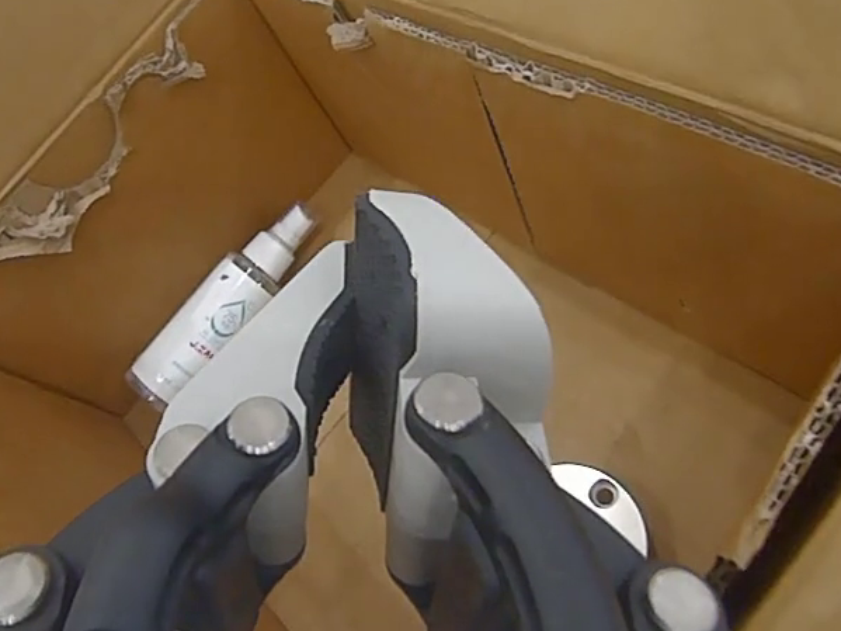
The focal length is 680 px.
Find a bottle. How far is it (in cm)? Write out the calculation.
Location: (240, 281)
Endpoints: (137, 391), (309, 214)
Apparent size = √((309 − 137)² + (391 − 214)²) = 247 px
Real size ≈ 13.5 cm
Depth = focal length × real size ÷ apparent size = 680 × 13.5 ÷ 247 = 37.2 cm
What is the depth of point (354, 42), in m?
0.269
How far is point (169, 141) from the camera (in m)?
0.333
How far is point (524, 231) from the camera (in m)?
0.335
